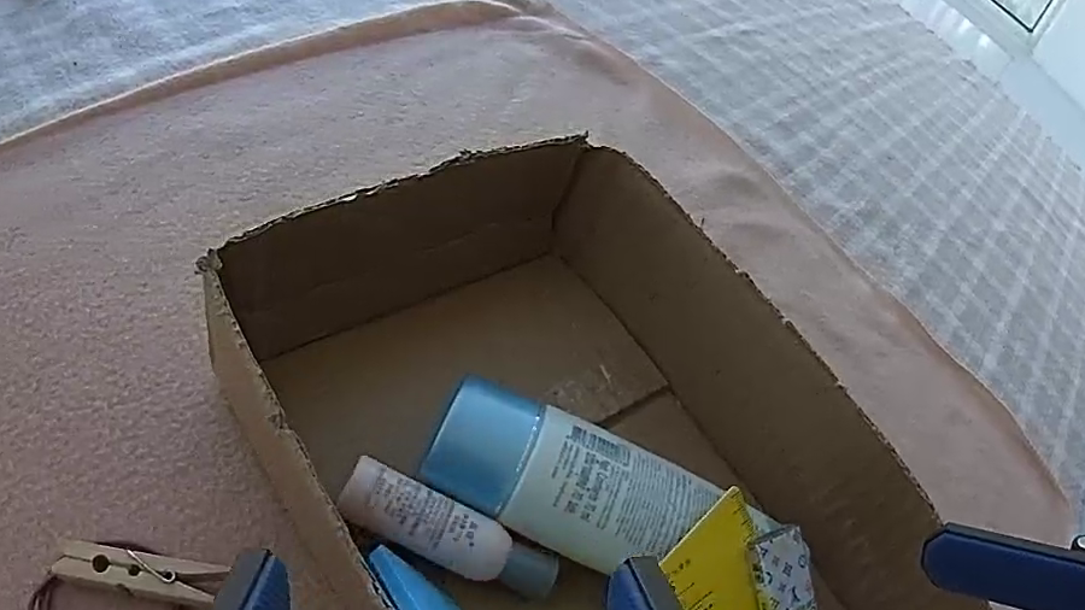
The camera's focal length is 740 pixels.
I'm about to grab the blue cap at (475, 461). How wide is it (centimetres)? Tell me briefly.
Looks like 2.9 centimeters.
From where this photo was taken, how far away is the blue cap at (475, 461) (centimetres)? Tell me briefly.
Roughly 22.7 centimeters.
